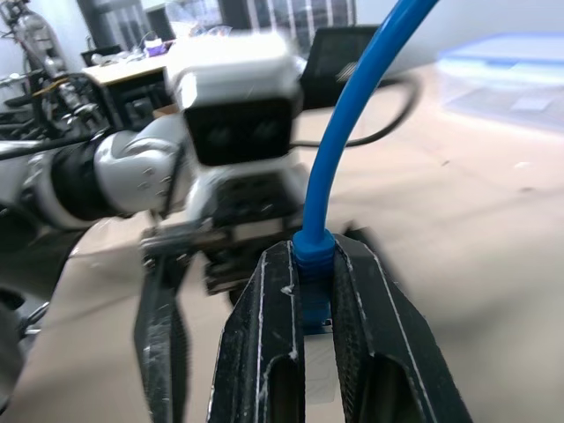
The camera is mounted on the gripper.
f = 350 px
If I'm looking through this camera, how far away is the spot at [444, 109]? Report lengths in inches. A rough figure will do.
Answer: approx. 18 in
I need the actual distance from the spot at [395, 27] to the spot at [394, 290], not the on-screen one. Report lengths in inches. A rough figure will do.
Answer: approx. 2 in
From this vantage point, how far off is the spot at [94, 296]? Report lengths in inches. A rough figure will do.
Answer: approx. 10 in
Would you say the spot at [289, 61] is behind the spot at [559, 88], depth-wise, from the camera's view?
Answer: no
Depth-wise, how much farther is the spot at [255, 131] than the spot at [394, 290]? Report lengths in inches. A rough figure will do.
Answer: approx. 2 in
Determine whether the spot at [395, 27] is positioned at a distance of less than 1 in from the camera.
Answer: no
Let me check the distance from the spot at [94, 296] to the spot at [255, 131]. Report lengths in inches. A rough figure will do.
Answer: approx. 8 in
